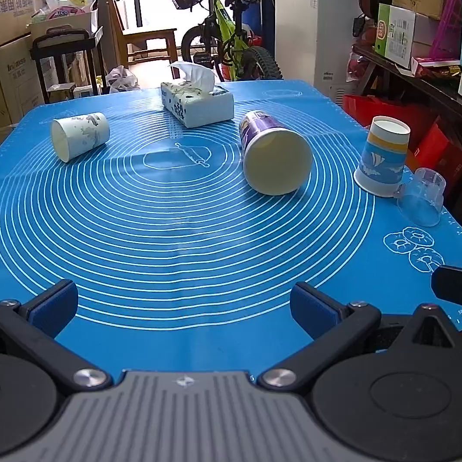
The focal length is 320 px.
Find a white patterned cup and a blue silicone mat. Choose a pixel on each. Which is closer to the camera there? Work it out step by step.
White patterned cup: pixel (79, 135), depth ≈ 44.6 cm
Blue silicone mat: pixel (177, 235), depth ≈ 32.8 cm
Compare the depths: 32.8 < 44.6
Closer: blue silicone mat
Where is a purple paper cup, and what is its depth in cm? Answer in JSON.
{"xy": [274, 157], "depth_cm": 34.2}
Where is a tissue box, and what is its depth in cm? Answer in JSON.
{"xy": [197, 104], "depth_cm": 50.2}
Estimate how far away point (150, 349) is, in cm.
22.9
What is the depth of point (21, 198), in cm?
40.3
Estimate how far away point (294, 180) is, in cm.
35.7
